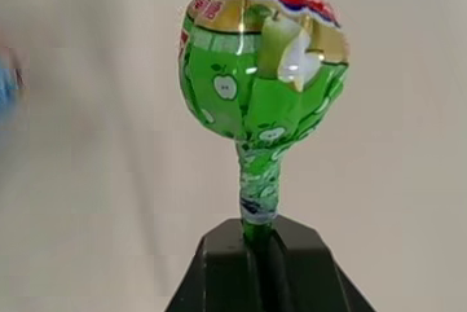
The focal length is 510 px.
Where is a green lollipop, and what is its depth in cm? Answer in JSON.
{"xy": [264, 51], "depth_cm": 7.5}
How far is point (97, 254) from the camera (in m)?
0.149
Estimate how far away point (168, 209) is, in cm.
15.8
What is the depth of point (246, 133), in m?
0.079
